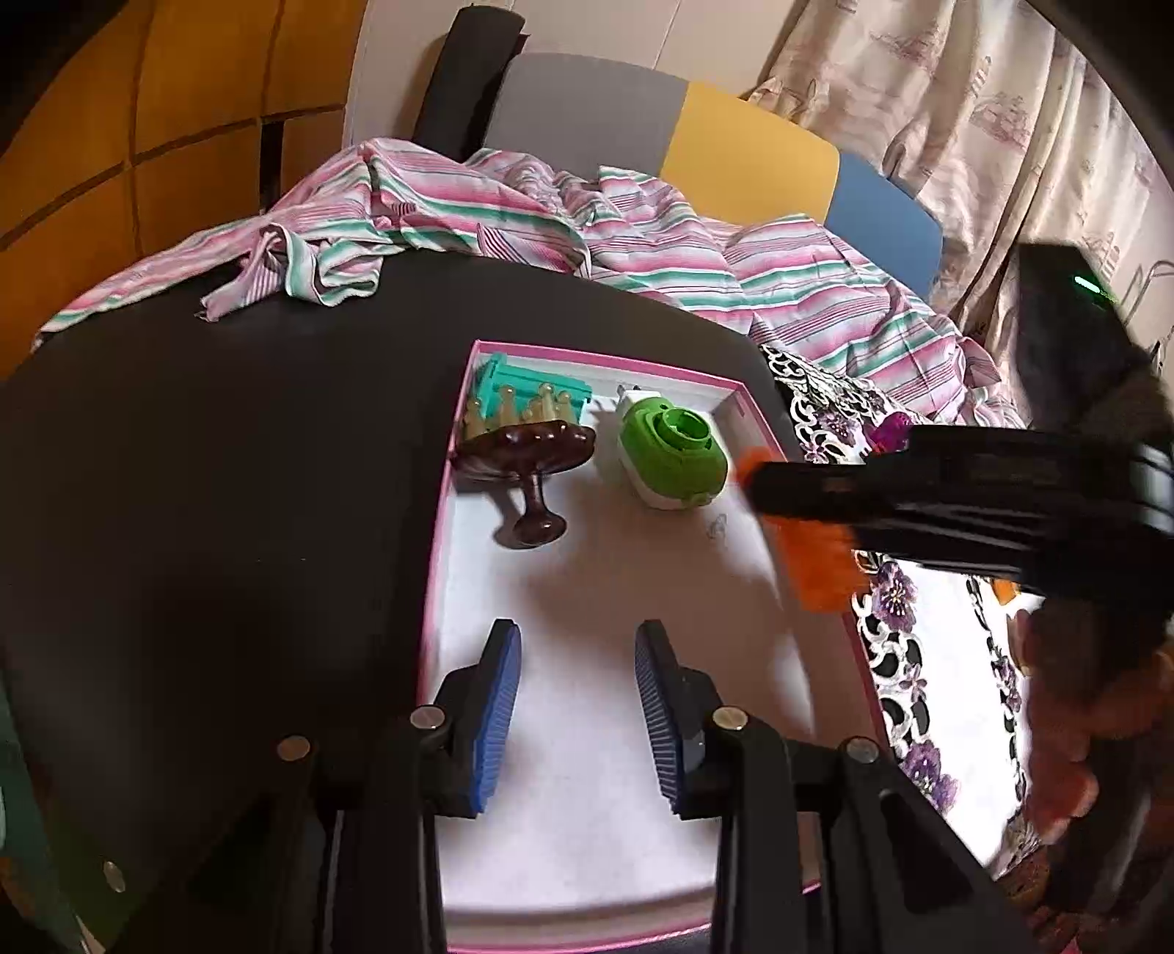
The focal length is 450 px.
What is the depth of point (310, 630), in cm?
15.7
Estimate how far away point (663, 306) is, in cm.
43.5
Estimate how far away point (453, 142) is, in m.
0.72
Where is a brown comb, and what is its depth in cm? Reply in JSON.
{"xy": [529, 456], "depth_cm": 18.5}
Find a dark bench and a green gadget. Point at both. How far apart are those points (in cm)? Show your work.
Dark bench: pixel (221, 514), depth ~ 17.4 cm
Green gadget: pixel (672, 452), depth ~ 21.5 cm
Gap in the image plane ~ 22.6 cm
Depth gap = 21.5 - 17.4 = 4.1 cm
Distance = sqrt(gap in the image plane**2 + depth gap**2) = sqrt(22.6**2 + 4.1**2) = 23.0 cm
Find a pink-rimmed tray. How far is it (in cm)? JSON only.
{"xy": [448, 507], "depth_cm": 18.7}
